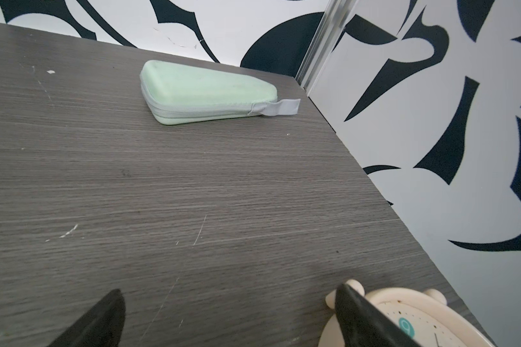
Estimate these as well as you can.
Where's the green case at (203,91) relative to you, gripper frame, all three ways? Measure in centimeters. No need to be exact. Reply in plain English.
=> Shift 3 cm left, 5 cm up and 19 cm forward.
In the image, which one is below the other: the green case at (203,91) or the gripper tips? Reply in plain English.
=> In the image, the gripper tips are below the green case at (203,91).
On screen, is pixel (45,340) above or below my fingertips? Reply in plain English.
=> Pixel (45,340) appears below the fingertips in the picture.
